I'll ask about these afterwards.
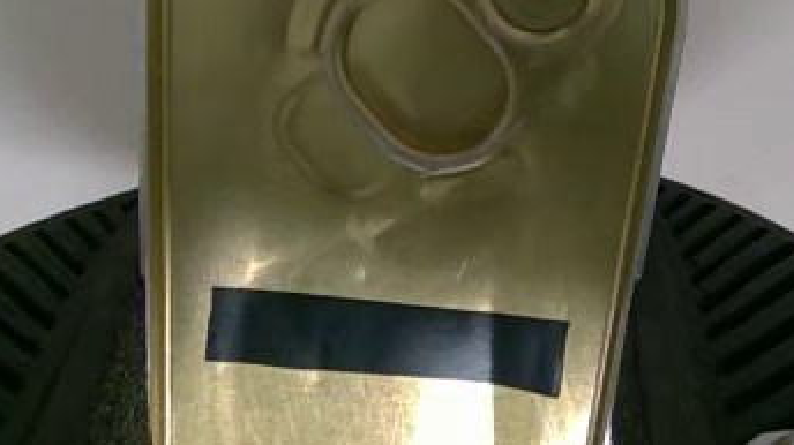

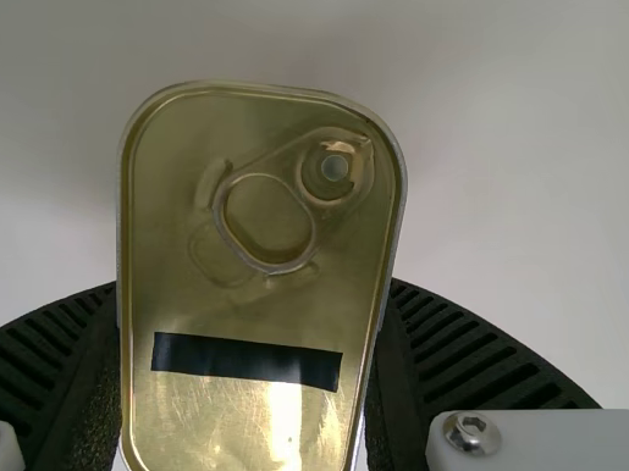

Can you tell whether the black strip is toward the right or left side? Left
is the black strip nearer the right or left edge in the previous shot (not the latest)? Left
